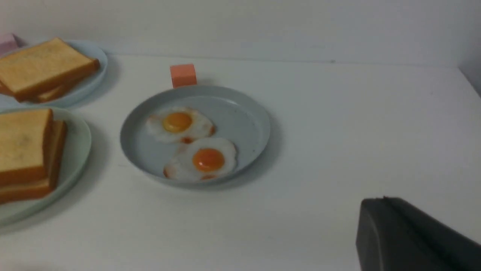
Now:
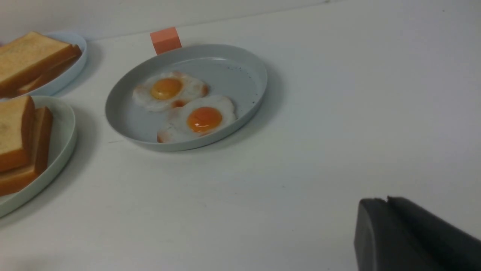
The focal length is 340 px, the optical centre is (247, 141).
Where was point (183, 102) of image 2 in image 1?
[191, 139]
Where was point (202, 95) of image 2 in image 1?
[209, 134]
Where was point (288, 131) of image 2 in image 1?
[281, 185]
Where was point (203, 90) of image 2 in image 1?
[210, 130]
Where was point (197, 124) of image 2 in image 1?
[201, 163]
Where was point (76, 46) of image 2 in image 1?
[97, 60]
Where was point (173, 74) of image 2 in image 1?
[185, 109]
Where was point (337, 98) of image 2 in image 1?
[327, 160]
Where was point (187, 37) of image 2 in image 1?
[200, 72]
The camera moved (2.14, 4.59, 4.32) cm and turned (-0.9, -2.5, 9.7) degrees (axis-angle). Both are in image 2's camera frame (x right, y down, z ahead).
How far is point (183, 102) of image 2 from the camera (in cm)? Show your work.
Same point in image 1: (191, 139)
Lens distortion: small
Without the rotation = (191, 139) rotated by (0.9, 2.5, -9.7) degrees = (206, 142)
Shift in y = 142 − 102 = 40 px
Pixels from centre = 142 − 141 = 1 px
Depth = (focal length × move down − pixels from centre × move ahead) / shift = (340 × 4.59 − 1 × 4.32) / 40 = (1560.6 − 4.32) / 40 = 1556.28 / 40 = 38.9 cm
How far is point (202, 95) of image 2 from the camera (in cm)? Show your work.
Same point in image 1: (209, 134)
Lens distortion: small
Without the rotation = (209, 134) rotated by (0.9, 2.5, -9.7) degrees = (223, 134)
Shift in y = 134 − 95 = 39 px
Pixels from centre = 134 − 141 = -7 px
Depth = (focal length × move down − pixels from centre × move ahead) / shift = (340 × 4.59 − (-7) × 4.32) / 39 = (1560.6 − (-30.24)) / 39 = 1590.84 / 39 = 40.8 cm
